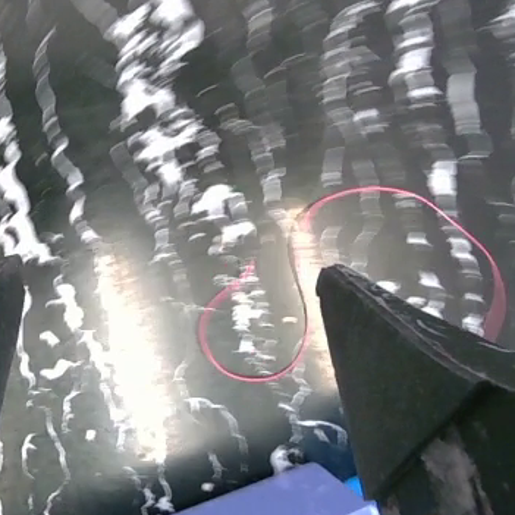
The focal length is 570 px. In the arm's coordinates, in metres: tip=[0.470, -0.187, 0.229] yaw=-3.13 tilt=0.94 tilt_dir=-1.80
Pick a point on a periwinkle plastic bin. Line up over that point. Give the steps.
Periwinkle plastic bin: pixel (302, 508)
Where the gripper would land: (67, 244)
Offset right in the image ~ 0.144 m
Offset up in the image ~ -0.166 m
Image right, in the arm's axes = (cos(yaw), sin(yaw)) = (cos(-3.13), sin(-3.13)) = (-1.000, -0.012)
Image up, in the arm's axes = (-sin(yaw), cos(yaw)) = (0.012, -1.000)
Move = offset right * image right + offset up * image up = 0.144 * (-1.000, -0.012) + (-0.166) * (0.012, -1.000) = (-0.146, 0.164) m
New position = tip + move = (0.470, -0.187) + (-0.146, 0.164) = (0.324, -0.023) m
Distance to move = sqrt((-0.146)**2 + 0.164**2) = 0.220 m
Lined up already (within 0.02 m)? 0.220 >= 0.02, so no
